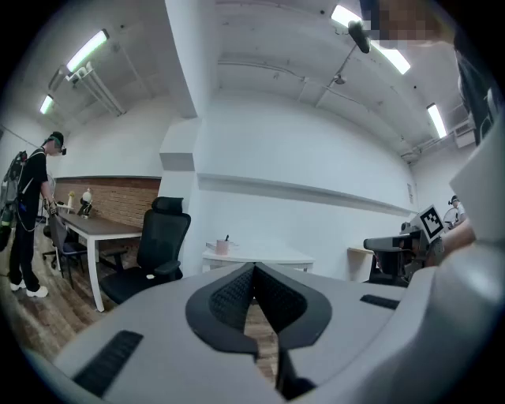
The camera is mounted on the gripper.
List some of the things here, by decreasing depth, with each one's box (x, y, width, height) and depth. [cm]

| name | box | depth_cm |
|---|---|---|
| black office chair | [100, 197, 91, 107] | 94.0 |
| pink cup | [215, 240, 14, 16] | 73.8 |

